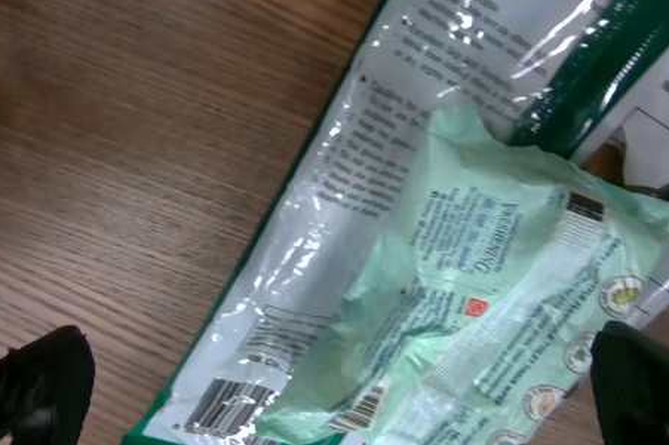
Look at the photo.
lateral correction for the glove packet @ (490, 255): 1.5 inches to the right
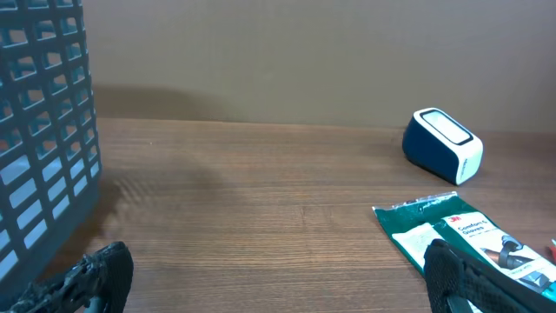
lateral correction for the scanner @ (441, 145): 10.3 inches to the right
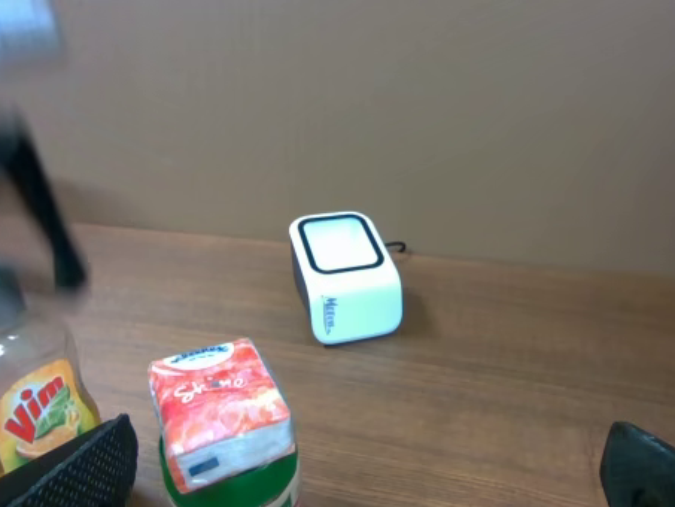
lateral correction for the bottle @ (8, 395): 6.8 inches to the left
